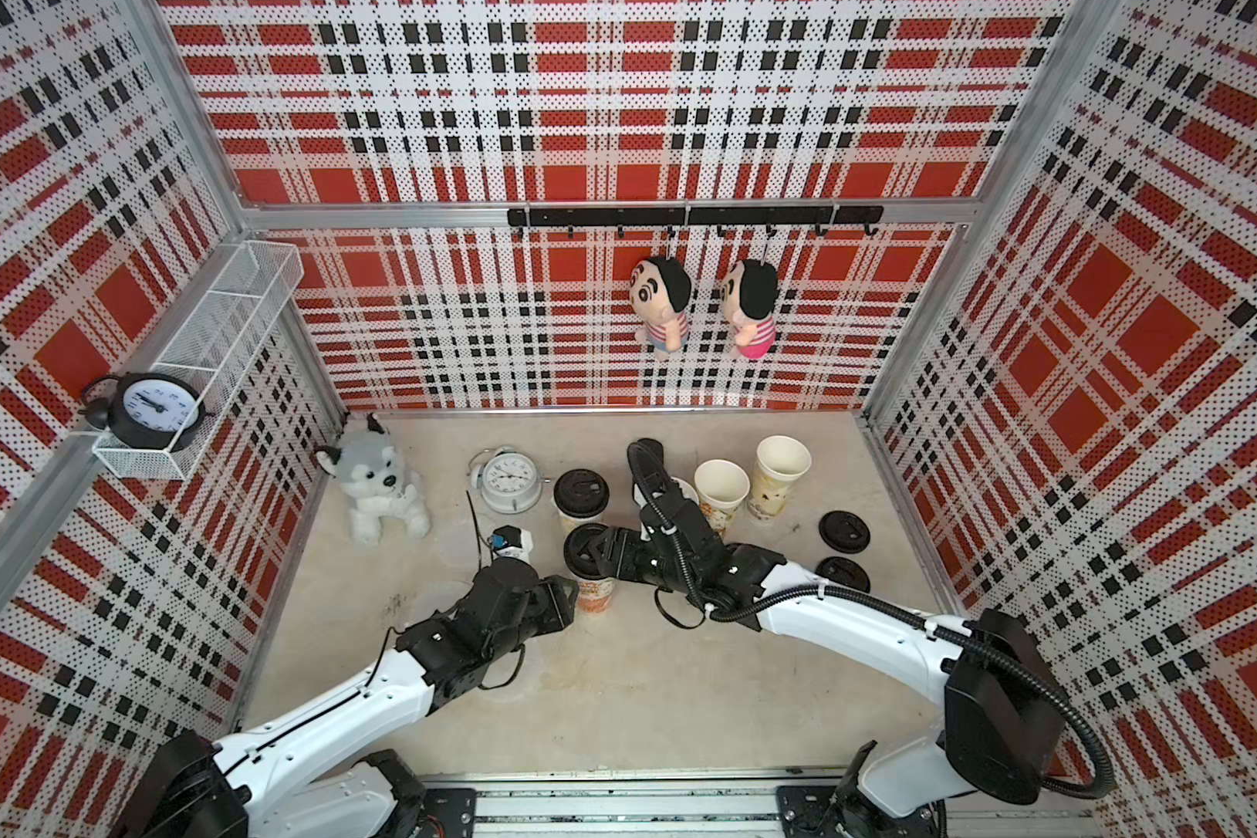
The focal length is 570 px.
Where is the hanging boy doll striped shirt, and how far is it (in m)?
(662, 288), 0.926 m
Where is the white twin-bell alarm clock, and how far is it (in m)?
(506, 481), 1.071 m
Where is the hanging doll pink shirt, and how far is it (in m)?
(749, 299), 0.959 m
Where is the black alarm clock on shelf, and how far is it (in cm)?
(163, 413), 65.6 cm
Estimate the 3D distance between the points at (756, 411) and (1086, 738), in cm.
94.1
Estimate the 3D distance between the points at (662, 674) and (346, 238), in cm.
88.3
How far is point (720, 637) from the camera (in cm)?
90.9
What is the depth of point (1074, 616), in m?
0.775
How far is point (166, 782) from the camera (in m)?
0.414
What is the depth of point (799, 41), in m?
0.754
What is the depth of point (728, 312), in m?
0.958
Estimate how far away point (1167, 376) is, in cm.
64.9
